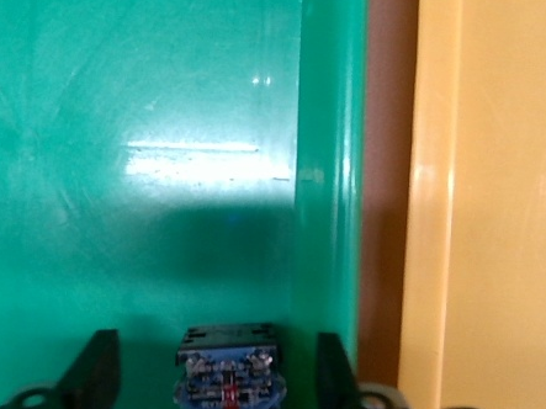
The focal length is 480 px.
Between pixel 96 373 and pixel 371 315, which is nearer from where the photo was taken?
pixel 96 373

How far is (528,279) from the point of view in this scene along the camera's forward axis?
19.0cm

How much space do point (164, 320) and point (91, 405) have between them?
5.7 centimetres

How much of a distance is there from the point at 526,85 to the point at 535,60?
1.0 cm

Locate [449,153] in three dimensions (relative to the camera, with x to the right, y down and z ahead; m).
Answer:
(0.058, -0.017, 0.160)

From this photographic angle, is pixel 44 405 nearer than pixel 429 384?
Yes

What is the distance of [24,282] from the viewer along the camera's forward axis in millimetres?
182

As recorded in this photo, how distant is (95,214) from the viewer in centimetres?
18.3

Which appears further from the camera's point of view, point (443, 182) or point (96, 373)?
point (443, 182)

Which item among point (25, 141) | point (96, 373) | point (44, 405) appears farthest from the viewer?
point (25, 141)

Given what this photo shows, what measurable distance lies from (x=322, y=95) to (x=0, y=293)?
0.476 feet

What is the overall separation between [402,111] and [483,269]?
6.9cm

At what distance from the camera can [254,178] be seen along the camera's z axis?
18.5 cm

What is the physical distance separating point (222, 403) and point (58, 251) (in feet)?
0.28

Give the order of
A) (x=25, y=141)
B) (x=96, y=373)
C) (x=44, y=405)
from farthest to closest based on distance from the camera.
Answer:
(x=25, y=141) > (x=96, y=373) > (x=44, y=405)

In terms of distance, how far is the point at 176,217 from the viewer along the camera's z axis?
0.18 m

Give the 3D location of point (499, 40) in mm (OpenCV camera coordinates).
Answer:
(89, -65, 188)

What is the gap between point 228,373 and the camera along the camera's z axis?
0.16 meters

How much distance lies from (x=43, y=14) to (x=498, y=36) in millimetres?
180

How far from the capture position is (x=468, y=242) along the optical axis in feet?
0.62

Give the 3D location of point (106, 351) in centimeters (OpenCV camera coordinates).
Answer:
(-5.0, 4.4, 14.3)

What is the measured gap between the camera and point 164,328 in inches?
7.29

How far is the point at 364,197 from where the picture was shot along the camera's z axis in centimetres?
18.5
